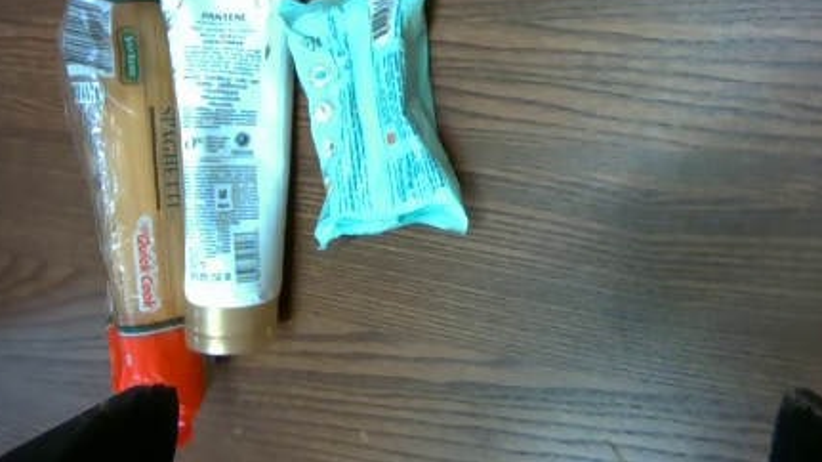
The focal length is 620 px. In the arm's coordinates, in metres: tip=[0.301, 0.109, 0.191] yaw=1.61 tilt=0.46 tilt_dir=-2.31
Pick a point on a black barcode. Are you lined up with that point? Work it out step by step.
Black barcode: at (86, 44)
Where the gripper would land: (618, 225)
Gap right in the picture ≈ -0.258 m
Gap up in the picture ≈ 0.084 m
Picture right, in the arm's axes = (cos(yaw), sin(yaw)) = (cos(1.61), sin(1.61)) = (-0.039, 0.999)
Picture up, in the arm's axes = (-sin(yaw), cos(yaw)) = (-0.999, -0.039)
Move = gap right · picture right + gap up · picture up = -0.258 · (-0.039, 0.999) + 0.084 · (-0.999, -0.039) = (-0.074, -0.261) m
Target = tip + move = (0.301, 0.109) + (-0.074, -0.261) = (0.227, -0.152) m
Distance to move = √((-0.074)² + (-0.261)²) = 0.271 m
Lined up (within 0.02 m)? 0.271 ≥ 0.02, so no
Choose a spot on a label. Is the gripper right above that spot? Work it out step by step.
Label: at (142, 235)
Where the gripper would land: (618, 225)
Gap right in the picture ≈ -0.238 m
Gap up in the picture ≈ -0.013 m
Picture right, in the arm's axes = (cos(yaw), sin(yaw)) = (cos(1.61), sin(1.61)) = (-0.039, 0.999)
Picture up, in the arm's axes = (-sin(yaw), cos(yaw)) = (-0.999, -0.039)
Move = gap right · picture right + gap up · picture up = -0.238 · (-0.039, 0.999) + (-0.013) · (-0.999, -0.039) = (0.022, -0.237) m
Target = tip + move = (0.301, 0.109) + (0.022, -0.237) = (0.323, -0.128) m
Distance to move = √(0.022² + (-0.237)²) = 0.238 m
Lined up (within 0.02 m)? 0.238 ≥ 0.02, so no
